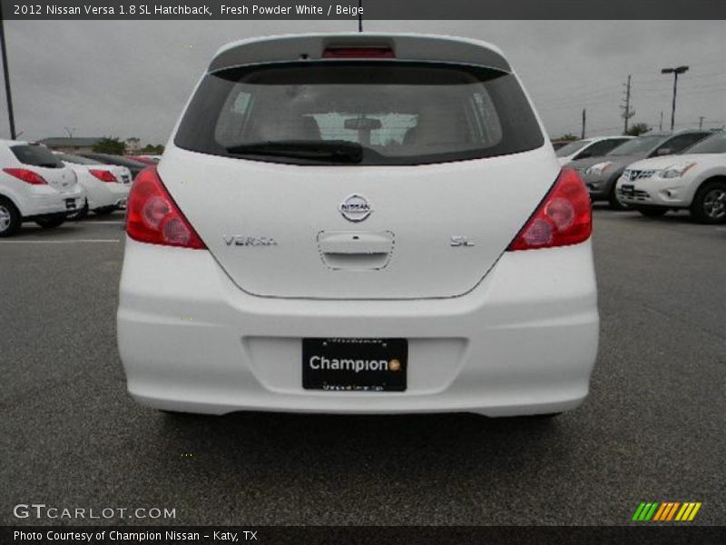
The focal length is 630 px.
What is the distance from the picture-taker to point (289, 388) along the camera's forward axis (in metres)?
2.05

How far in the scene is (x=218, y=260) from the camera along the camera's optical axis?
82.2 inches

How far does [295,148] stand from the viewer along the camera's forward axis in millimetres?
2100

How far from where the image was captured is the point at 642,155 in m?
13.0

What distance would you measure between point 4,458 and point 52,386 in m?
0.78

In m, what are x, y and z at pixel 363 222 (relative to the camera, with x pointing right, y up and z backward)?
(0.00, 0.16, -2.01)

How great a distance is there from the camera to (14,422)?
2.80 metres

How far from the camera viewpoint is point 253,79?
2.30 meters

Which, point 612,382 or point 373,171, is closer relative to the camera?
point 373,171

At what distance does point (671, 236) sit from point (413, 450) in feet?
25.7

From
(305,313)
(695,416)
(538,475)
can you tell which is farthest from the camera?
(695,416)

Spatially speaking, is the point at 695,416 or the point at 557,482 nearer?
the point at 557,482

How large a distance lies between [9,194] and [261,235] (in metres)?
9.19

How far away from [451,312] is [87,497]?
4.67 ft

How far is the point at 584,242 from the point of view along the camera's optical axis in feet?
7.22

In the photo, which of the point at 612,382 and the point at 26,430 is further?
the point at 612,382

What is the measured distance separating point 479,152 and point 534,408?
88cm

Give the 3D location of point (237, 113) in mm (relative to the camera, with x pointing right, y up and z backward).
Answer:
(-451, 571, -2270)

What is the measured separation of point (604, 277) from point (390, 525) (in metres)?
4.79

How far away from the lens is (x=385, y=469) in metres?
2.42

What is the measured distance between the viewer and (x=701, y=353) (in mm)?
3787

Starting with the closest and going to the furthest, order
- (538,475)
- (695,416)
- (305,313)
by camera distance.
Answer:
(305,313)
(538,475)
(695,416)

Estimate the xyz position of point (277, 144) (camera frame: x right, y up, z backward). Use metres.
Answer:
(-0.29, 0.43, -2.12)
